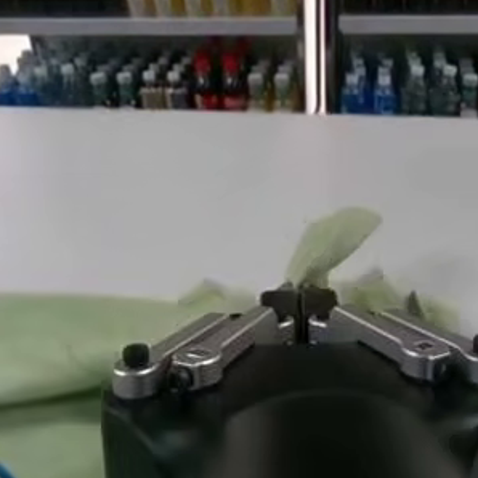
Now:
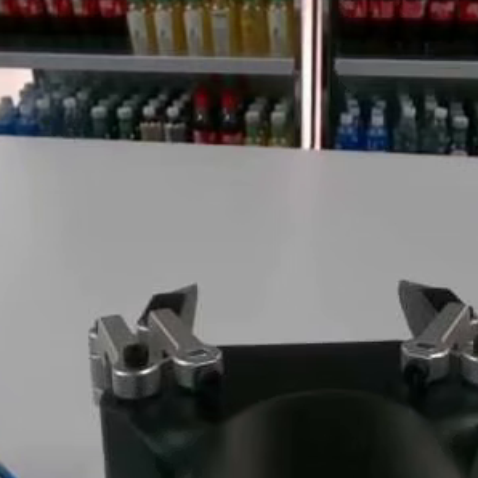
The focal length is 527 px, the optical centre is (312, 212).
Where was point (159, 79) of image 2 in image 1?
[158, 42]
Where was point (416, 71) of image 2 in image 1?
[424, 27]
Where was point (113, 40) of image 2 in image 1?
[108, 3]
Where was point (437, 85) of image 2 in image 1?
[446, 42]
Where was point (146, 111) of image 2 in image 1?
[146, 76]
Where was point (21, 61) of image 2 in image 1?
[16, 27]
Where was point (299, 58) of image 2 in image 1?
[301, 17]
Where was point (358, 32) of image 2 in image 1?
out of view
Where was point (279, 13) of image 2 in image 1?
out of view
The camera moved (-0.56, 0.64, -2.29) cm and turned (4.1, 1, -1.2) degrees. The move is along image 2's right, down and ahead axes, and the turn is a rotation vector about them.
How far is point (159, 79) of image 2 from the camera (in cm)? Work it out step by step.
Same point in image 1: (158, 42)
Lens distortion: small
Corrected for the turn = (158, 42) rotated by (-4.1, -1, 1.2) degrees = (154, 79)
Shift in x = 154 - 159 = -5 px, too small to triangulate
Depth by eye ~ 159.4 cm
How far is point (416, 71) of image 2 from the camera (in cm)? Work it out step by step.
Same point in image 1: (424, 27)
Lens distortion: small
Corrected for the turn = (424, 27) rotated by (-4.1, -1, 1.2) degrees = (415, 71)
Shift in x = 415 - 416 = -1 px, too small to triangulate
Depth by eye ~ 128.1 cm
